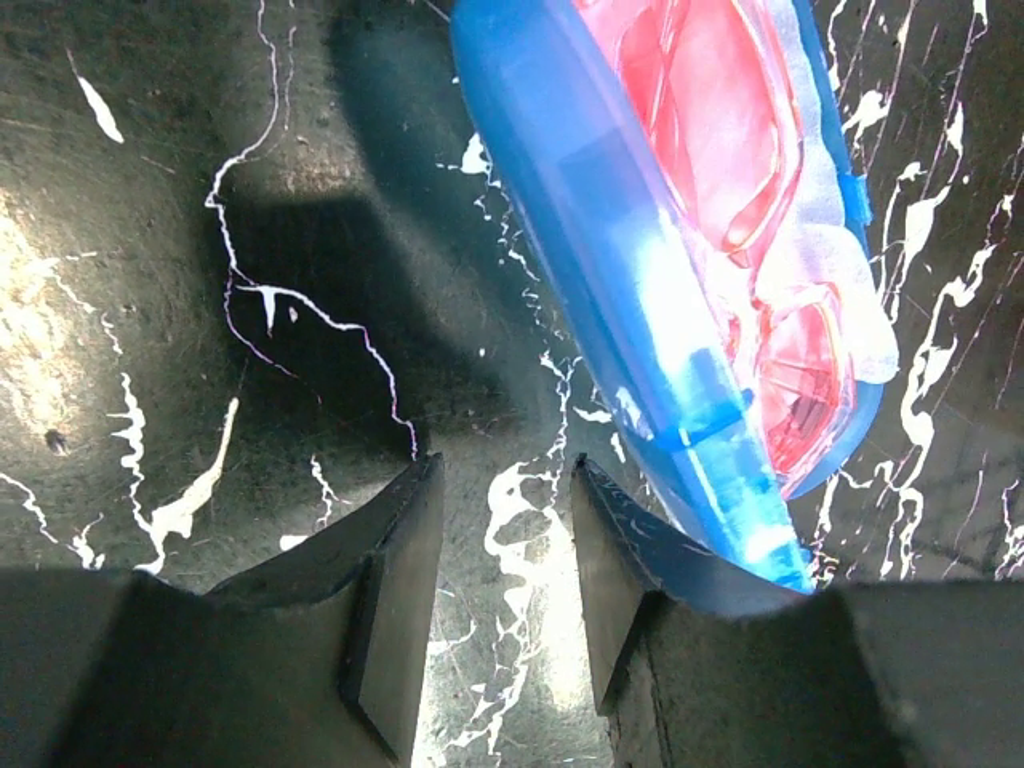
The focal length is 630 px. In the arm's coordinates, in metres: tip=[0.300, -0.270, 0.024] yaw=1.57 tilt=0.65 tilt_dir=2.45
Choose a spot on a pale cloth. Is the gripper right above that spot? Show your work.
Pale cloth: at (848, 304)
Spot straight below the gripper: (483, 447)
Offset right in the image ≈ 0.077 m
Offset up in the image ≈ 0.039 m
Image right, in the arm's axes = (cos(yaw), sin(yaw)) = (cos(1.57), sin(1.57)) = (0.001, 1.000)
Image up, in the arm's axes = (-sin(yaw), cos(yaw)) = (-1.000, 0.001)
Move = offset right * image right + offset up * image up = 0.077 * (0.001, 1.000) + 0.039 * (-1.000, 0.001) = (-0.039, 0.077) m
New position = tip + move = (0.300, -0.270) + (-0.039, 0.077) = (0.261, -0.193) m
Length of the move = sqrt((-0.039)^2 + 0.077^2) = 0.086 m
Lined up (within 0.02 m)? 0.086 >= 0.02, so no
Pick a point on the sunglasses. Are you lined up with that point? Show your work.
Sunglasses: at (720, 144)
Spot straight below the gripper: (483, 447)
Offset right in the image ≈ 0.039 m
Offset up in the image ≈ 0.073 m
Image right, in the arm's axes = (cos(yaw), sin(yaw)) = (cos(1.57), sin(1.57)) = (0.001, 1.000)
Image up, in the arm's axes = (-sin(yaw), cos(yaw)) = (-1.000, 0.001)
Move = offset right * image right + offset up * image up = 0.039 * (0.001, 1.000) + 0.073 * (-1.000, 0.001) = (-0.073, 0.039) m
New position = tip + move = (0.300, -0.270) + (-0.073, 0.039) = (0.227, -0.231) m
Length of the move = sqrt((-0.073)^2 + 0.039^2) = 0.083 m
Lined up (within 0.02 m)? 0.083 >= 0.02, so no
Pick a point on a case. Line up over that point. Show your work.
Case: at (640, 320)
Spot straight below the gripper: (483, 447)
Offset right in the image ≈ -0.009 m (as if seen from straight overhead; perspective puts the point's pixel right of the landing spot)
Offset up in the image ≈ 0.053 m
Image right, in the arm's axes = (cos(yaw), sin(yaw)) = (cos(1.57), sin(1.57)) = (0.001, 1.000)
Image up, in the arm's axes = (-sin(yaw), cos(yaw)) = (-1.000, 0.001)
Move = offset right * image right + offset up * image up = -0.009 * (0.001, 1.000) + 0.053 * (-1.000, 0.001) = (-0.053, -0.009) m
New position = tip + move = (0.300, -0.270) + (-0.053, -0.009) = (0.247, -0.279) m
Length of the move = sqrt((-0.053)^2 + (-0.009)^2) = 0.054 m
Lined up already (within 0.02 m)? 0.054 >= 0.02, so no
